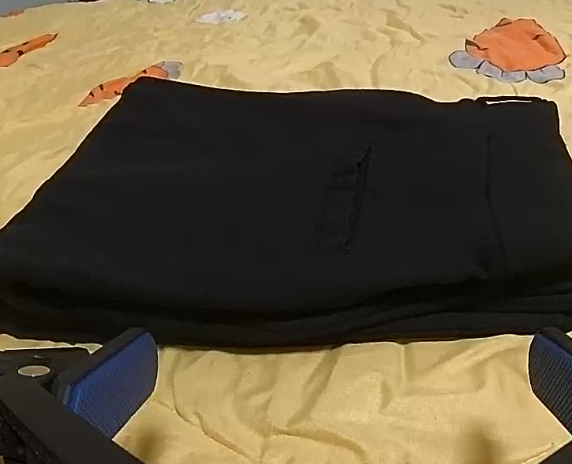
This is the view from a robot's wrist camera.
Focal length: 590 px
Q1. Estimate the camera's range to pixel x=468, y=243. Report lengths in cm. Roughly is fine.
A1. About 22 centimeters.

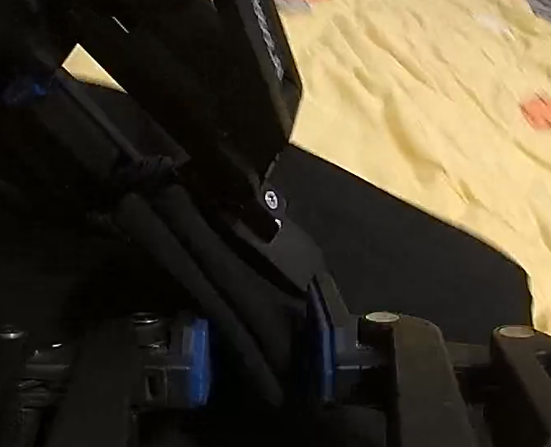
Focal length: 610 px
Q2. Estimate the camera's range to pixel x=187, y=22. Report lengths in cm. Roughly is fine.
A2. About 10 centimeters.

